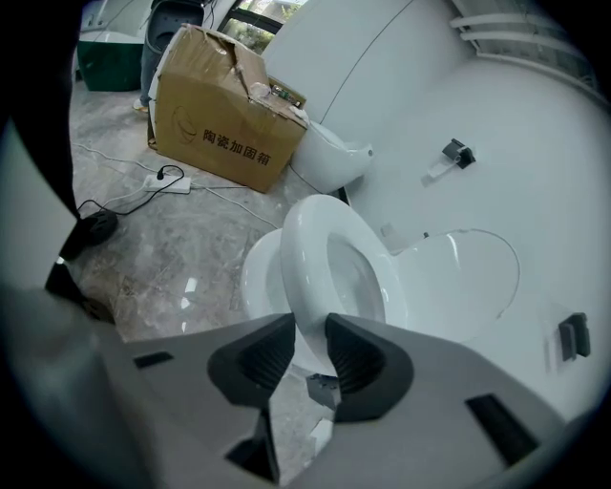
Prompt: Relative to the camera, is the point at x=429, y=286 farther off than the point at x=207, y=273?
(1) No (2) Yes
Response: (1) No

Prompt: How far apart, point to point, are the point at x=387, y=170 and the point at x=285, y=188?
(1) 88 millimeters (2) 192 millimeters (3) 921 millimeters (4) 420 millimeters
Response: (3) 921 millimeters

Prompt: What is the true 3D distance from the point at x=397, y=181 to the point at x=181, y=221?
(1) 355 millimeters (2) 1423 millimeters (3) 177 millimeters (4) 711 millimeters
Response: (2) 1423 millimeters

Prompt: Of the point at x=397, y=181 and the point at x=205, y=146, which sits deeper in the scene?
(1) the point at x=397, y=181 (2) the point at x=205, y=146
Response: (1) the point at x=397, y=181

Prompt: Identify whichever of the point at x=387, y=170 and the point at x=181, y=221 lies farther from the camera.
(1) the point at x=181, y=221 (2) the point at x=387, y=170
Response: (2) the point at x=387, y=170

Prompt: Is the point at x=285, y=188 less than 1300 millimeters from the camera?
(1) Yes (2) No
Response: (1) Yes

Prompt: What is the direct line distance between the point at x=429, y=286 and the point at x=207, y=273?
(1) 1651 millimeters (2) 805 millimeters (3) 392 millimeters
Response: (2) 805 millimeters

